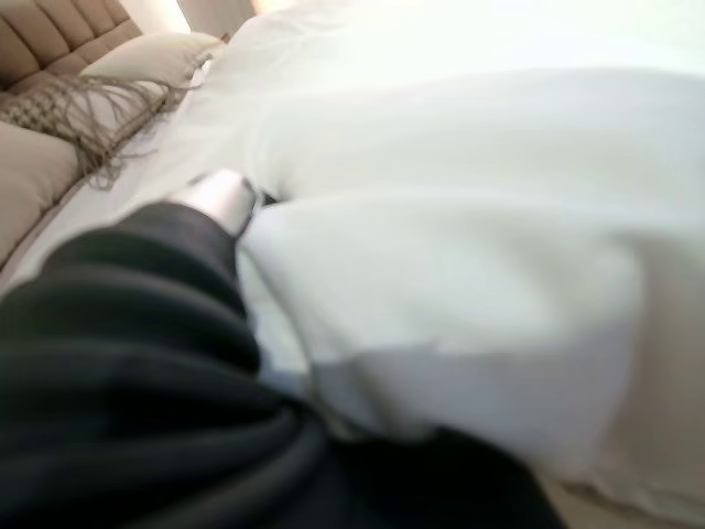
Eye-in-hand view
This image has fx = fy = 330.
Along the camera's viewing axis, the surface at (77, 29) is 1.183 metres out.
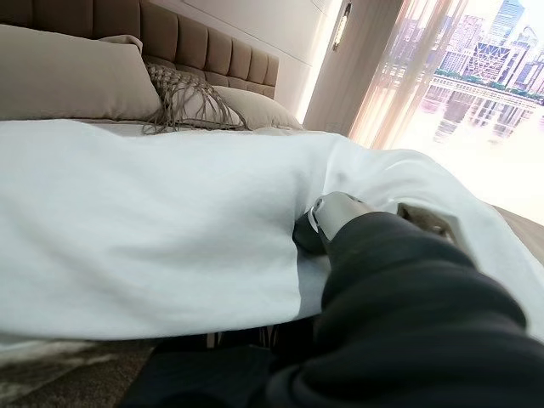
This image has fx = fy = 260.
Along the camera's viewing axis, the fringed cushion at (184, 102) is 0.947 metres out.
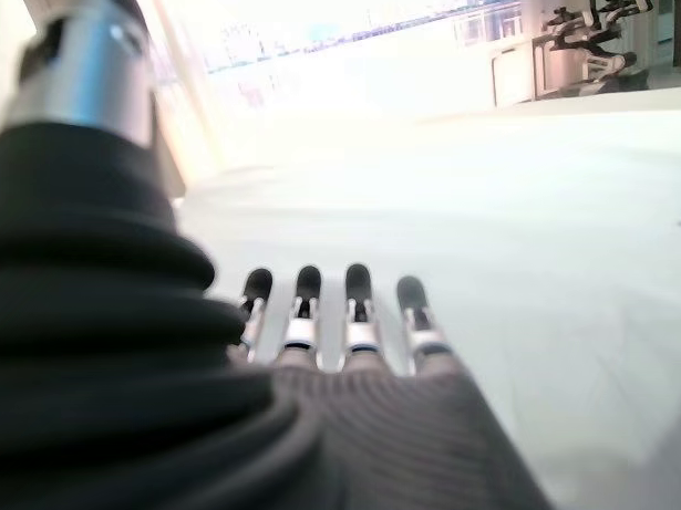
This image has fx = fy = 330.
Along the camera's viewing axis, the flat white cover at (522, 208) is 0.312 metres out.
